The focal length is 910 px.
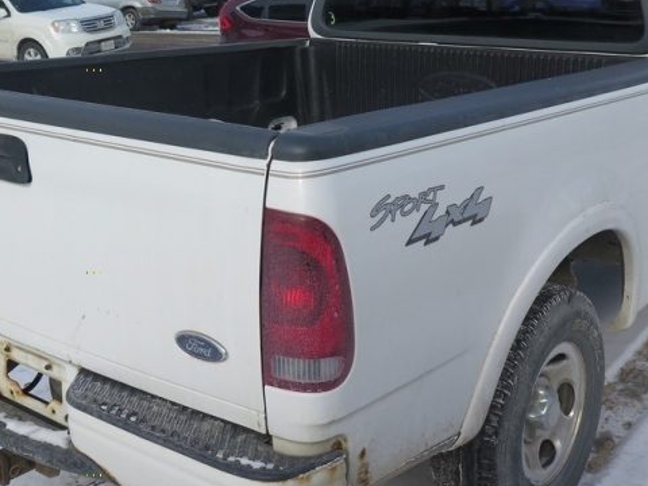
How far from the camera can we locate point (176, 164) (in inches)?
84.8

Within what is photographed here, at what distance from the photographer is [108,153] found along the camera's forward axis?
229 centimetres

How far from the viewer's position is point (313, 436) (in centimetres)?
217

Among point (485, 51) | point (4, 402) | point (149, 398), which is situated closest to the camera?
point (149, 398)

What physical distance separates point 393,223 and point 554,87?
35.5 inches

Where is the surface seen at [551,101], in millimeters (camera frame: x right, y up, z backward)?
(667, 414, -2620)

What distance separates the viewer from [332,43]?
15.4ft

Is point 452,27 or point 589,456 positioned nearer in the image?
point 589,456

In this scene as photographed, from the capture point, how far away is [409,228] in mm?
2180

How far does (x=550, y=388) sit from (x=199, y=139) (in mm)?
1565

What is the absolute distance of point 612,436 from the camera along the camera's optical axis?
372cm

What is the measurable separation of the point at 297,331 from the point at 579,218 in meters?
1.16

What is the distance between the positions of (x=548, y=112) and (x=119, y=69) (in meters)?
2.05

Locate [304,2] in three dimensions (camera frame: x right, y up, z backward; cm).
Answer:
(-31, 381, -1420)

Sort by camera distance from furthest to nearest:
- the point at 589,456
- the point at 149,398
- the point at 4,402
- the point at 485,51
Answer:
the point at 485,51 > the point at 589,456 > the point at 4,402 > the point at 149,398

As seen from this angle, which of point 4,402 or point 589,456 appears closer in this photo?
point 4,402

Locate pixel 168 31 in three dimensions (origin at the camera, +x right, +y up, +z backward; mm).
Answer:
(-4292, 5829, -24925)

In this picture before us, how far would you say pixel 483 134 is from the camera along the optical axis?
2357mm

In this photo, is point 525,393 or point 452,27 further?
point 452,27

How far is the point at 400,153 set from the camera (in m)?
2.14

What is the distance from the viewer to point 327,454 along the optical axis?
2209mm

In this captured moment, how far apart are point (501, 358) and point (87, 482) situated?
1.79m

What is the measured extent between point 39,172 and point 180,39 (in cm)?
1974
